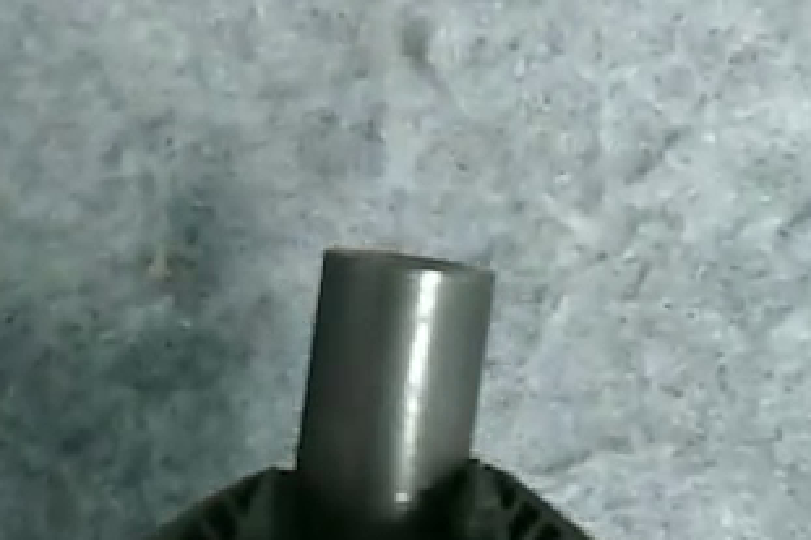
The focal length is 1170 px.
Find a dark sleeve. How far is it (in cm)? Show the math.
Location: (397, 374)
Edge pixels: (304, 419), (471, 442)
Span in pixels = sqrt((471 - 304)^2 + (442 - 419)^2) = 169 px
Physical span ≈ 1.9 cm
Depth = focal length * physical span / span in pixels = 1170 * 1.9 / 169 = 13.2 cm
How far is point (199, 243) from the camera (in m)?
0.185
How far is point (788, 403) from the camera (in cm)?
19.2
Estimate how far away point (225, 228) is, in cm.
18.6
